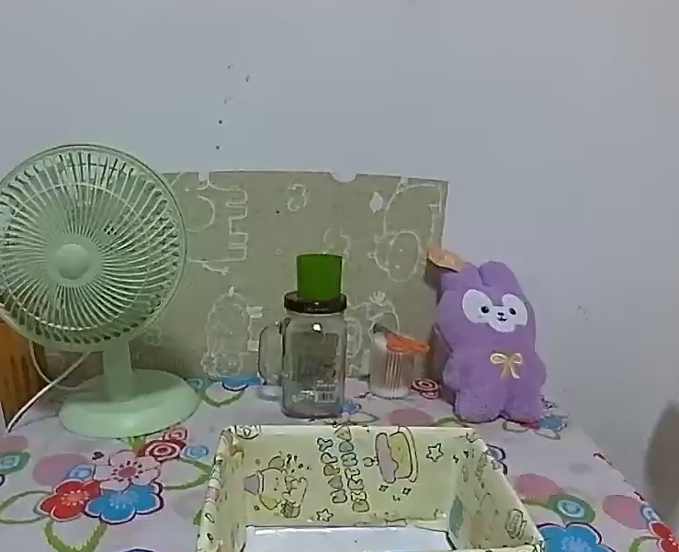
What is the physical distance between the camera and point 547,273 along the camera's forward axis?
808mm

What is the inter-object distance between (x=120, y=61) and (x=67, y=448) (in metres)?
0.50

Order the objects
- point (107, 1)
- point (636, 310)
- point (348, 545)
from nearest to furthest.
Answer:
point (348, 545)
point (107, 1)
point (636, 310)

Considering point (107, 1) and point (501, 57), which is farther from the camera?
point (501, 57)

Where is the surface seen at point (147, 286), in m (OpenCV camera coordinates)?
(-0.187, 0.005, 0.537)

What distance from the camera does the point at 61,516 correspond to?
1.388 ft

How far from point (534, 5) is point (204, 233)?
0.58 m

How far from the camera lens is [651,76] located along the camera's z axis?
77.3 cm

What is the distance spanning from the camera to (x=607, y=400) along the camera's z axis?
33.84 inches

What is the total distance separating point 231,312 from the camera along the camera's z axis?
2.512ft

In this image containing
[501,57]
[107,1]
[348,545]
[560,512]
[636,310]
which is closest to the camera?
[348,545]

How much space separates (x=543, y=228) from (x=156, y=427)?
595mm

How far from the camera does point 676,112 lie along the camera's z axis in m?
0.79

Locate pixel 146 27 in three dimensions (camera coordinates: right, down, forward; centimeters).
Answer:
(-23.8, -35.1, 68.0)

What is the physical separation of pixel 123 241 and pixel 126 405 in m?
0.22

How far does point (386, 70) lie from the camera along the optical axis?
2.402 ft

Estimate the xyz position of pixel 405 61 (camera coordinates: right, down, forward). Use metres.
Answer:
(0.093, -0.297, 0.733)

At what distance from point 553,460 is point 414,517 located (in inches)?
9.55

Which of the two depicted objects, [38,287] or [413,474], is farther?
[38,287]

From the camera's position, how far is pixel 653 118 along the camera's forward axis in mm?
785

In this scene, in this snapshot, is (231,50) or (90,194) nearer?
(90,194)

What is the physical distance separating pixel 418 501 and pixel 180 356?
0.46 m

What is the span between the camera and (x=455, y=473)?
417 mm
